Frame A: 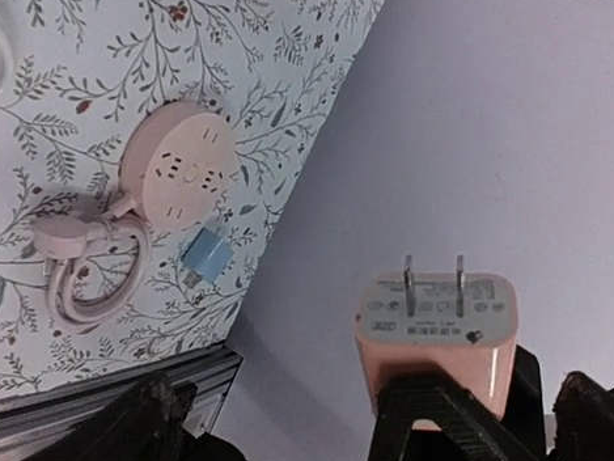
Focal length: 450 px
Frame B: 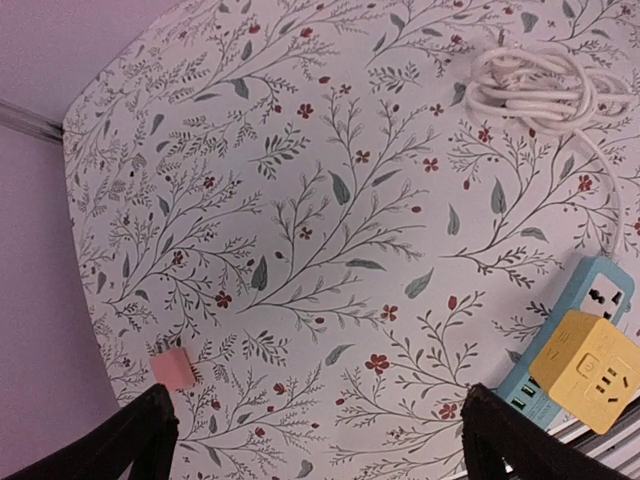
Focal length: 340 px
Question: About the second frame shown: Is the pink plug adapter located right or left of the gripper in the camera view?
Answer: left

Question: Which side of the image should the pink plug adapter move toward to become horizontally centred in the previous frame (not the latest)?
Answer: left

